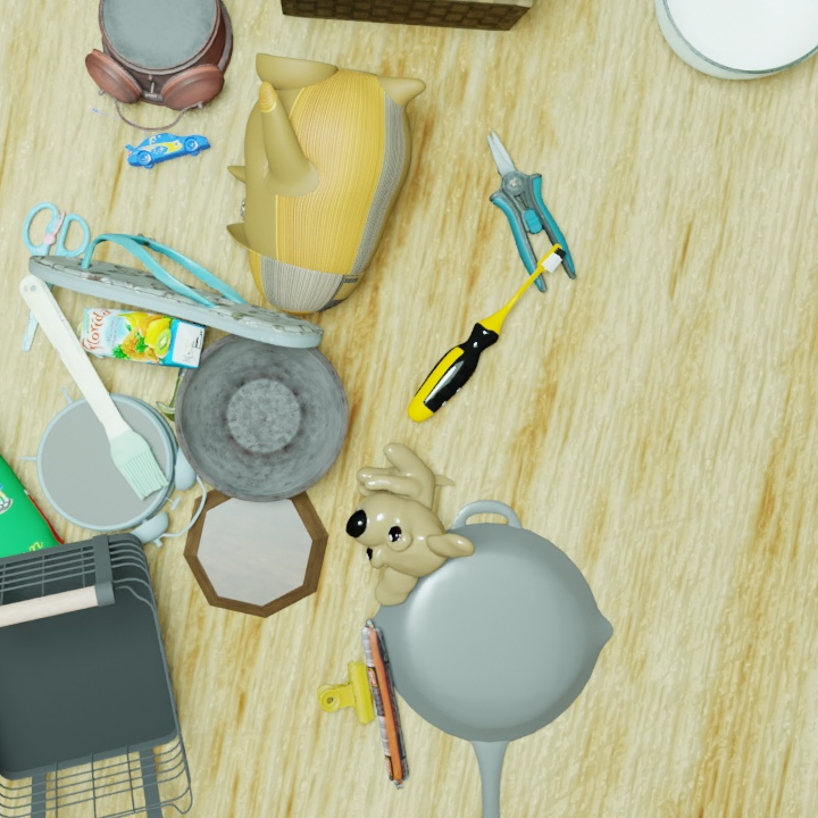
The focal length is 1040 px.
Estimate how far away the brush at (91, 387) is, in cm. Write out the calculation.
Edge pixels: (20, 282), (155, 492)
True size across the view ≈ 21.4 cm
Size in the image = √((155 − 20)² + (492 − 282)²) = 250 px
Distance = focal length × true size / size in the image = 1040 × 21.4 / 250 = 89.0 cm
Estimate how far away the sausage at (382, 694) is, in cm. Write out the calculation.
Edge pixels: (367, 621), (402, 785)
True size across the view ≈ 14.7 cm
Size in the image = √((402 − 367)² + (785 − 621)²) = 168 px
Distance = focal length × true size / size in the image = 1040 × 14.7 / 168 = 91.0 cm
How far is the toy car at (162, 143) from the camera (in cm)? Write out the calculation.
Edge pixels: (125, 151), (209, 139)
True size across the view ≈ 7.5 cm
Size in the image = √((209 − 125)² + (151 − 139)²) = 85 px
Distance = focal length × true size / size in the image = 1040 × 7.5 / 85 = 91.8 cm
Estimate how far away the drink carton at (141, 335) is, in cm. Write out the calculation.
Edge pixels: (81, 329), (203, 345)
True size across the view ≈ 10.6 cm
Size in the image = √((203 − 81)² + (345 − 329)²) = 123 px
Distance = focal length × true size / size in the image = 1040 × 10.6 / 123 = 89.6 cm
